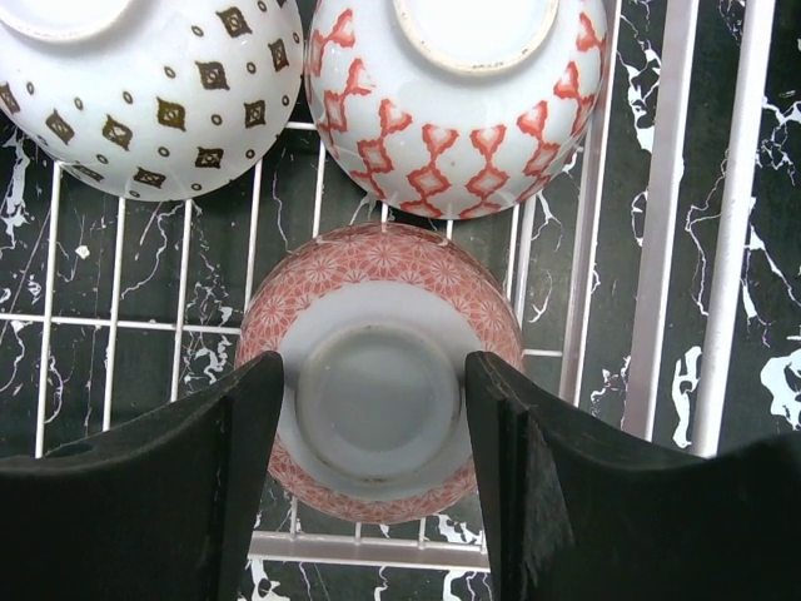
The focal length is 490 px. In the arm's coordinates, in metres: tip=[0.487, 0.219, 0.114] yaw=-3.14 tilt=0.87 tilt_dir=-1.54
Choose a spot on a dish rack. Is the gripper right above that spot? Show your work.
Dish rack: at (663, 251)
Where the gripper would land: (374, 360)
Error right in the image ≈ 0.080 m
Error up in the image ≈ 0.031 m
Image right, in the arm's axes = (cos(yaw), sin(yaw)) = (cos(-3.14), sin(-3.14)) = (-1.000, -0.002)
Image up, in the arm's axes = (-sin(yaw), cos(yaw)) = (0.002, -1.000)
Move = error right · image right + error up · image up = 0.080 · (-1.000, -0.002) + 0.031 · (0.002, -1.000) = (-0.080, -0.031) m
Target = tip + move = (0.487, 0.219) + (-0.080, -0.031) = (0.407, 0.188) m
Length of the move = √((-0.080)² + (-0.031)²) = 0.086 m
Lined up (within 0.02 m)? 0.086 ≥ 0.02, so no
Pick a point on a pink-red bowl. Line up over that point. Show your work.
Pink-red bowl: at (376, 420)
Where the gripper would land: (374, 360)
Error right in the image ≈ 0.001 m
Error up in the image ≈ -0.017 m
Image right, in the arm's axes = (cos(yaw), sin(yaw)) = (cos(-3.14), sin(-3.14)) = (-1.000, -0.002)
Image up, in the arm's axes = (-sin(yaw), cos(yaw)) = (0.002, -1.000)
Move = error right · image right + error up · image up = 0.001 · (-1.000, -0.002) + (-0.017) · (0.002, -1.000) = (-0.001, 0.017) m
Target = tip + move = (0.487, 0.219) + (-0.001, 0.017) = (0.486, 0.236) m
Length of the move = √((-0.001)² + 0.017²) = 0.017 m
Lined up before moving (within 0.02 m)? 0.017 < 0.02, so yes
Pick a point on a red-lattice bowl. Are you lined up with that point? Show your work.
Red-lattice bowl: at (451, 138)
Where the gripper would land: (374, 360)
Error right in the image ≈ 0.024 m
Error up in the image ≈ 0.069 m
Image right, in the arm's axes = (cos(yaw), sin(yaw)) = (cos(-3.14), sin(-3.14)) = (-1.000, -0.002)
Image up, in the arm's axes = (-sin(yaw), cos(yaw)) = (0.002, -1.000)
Move = error right · image right + error up · image up = 0.024 · (-1.000, -0.002) + 0.069 · (0.002, -1.000) = (-0.024, -0.069) m
Target = tip + move = (0.487, 0.219) + (-0.024, -0.069) = (0.463, 0.150) m
Length of the move = √((-0.024)² + (-0.069)²) = 0.073 m
Lined up (within 0.02 m)? 0.073 ≥ 0.02, so no
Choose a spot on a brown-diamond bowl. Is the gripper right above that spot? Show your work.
Brown-diamond bowl: at (150, 100)
Where the gripper would land: (374, 360)
Error right in the image ≈ -0.070 m
Error up in the image ≈ 0.080 m
Image right, in the arm's axes = (cos(yaw), sin(yaw)) = (cos(-3.14), sin(-3.14)) = (-1.000, -0.002)
Image up, in the arm's axes = (-sin(yaw), cos(yaw)) = (0.002, -1.000)
Move = error right · image right + error up · image up = -0.070 · (-1.000, -0.002) + 0.080 · (0.002, -1.000) = (0.070, -0.080) m
Target = tip + move = (0.487, 0.219) + (0.070, -0.080) = (0.557, 0.139) m
Length of the move = √(0.070² + (-0.080)²) = 0.106 m
Lined up (within 0.02 m)? 0.106 ≥ 0.02, so no
